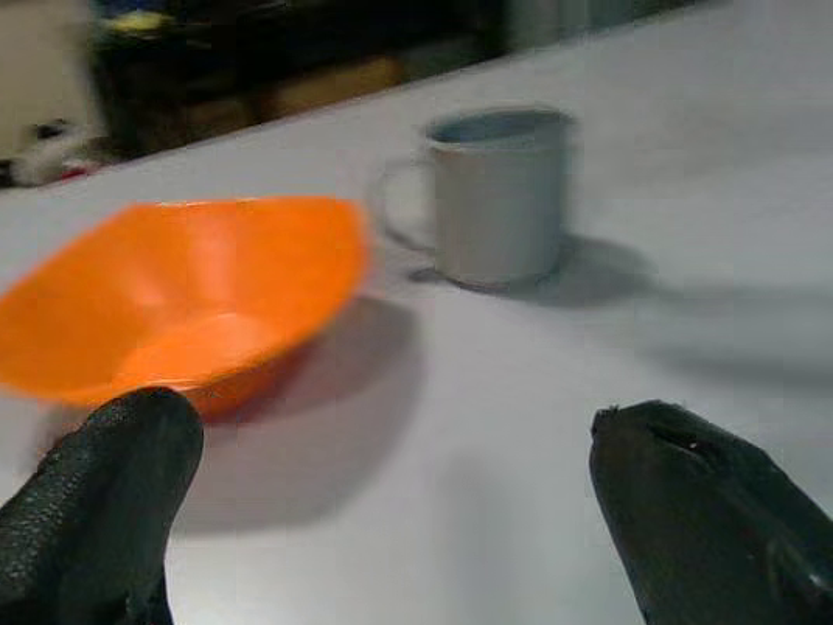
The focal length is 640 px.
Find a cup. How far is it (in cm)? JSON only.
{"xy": [476, 156], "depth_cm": 30.6}
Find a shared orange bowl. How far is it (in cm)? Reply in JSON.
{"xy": [196, 299], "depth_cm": 35.7}
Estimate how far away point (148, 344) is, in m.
0.345
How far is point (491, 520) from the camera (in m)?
0.220
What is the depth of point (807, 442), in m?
0.223
